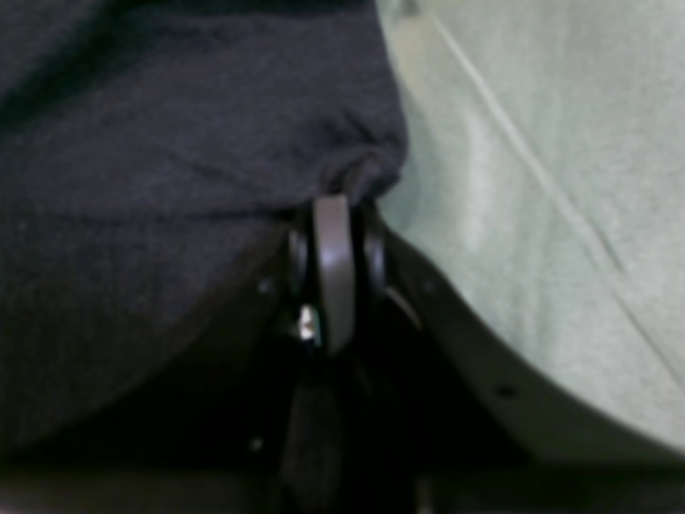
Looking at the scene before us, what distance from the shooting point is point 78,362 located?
122mm

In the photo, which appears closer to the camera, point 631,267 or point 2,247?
point 631,267

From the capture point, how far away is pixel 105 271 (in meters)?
0.125

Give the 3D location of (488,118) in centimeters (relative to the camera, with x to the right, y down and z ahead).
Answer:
(4.5, -4.3, 12.1)

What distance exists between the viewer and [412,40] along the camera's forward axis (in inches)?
5.07

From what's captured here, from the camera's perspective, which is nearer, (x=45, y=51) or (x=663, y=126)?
(x=663, y=126)

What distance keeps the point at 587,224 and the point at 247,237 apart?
10.1 centimetres

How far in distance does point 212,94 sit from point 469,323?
0.117 m

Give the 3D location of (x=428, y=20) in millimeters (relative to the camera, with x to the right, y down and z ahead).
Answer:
(29, -79, 129)

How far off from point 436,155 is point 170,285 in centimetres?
9.2

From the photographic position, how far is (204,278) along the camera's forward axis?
0.122 meters

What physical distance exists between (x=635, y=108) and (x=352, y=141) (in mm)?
86

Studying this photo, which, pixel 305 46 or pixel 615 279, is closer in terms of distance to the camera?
pixel 615 279

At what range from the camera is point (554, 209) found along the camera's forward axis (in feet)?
0.371

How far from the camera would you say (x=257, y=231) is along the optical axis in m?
0.123

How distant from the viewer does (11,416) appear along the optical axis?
0.399 ft

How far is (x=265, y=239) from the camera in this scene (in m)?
0.121

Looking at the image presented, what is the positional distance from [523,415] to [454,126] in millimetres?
93

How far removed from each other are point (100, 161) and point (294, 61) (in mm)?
74

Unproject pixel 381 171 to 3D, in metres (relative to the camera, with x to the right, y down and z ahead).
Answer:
(0.012, -0.026, 0.118)

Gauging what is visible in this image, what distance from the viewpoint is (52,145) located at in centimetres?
13.9
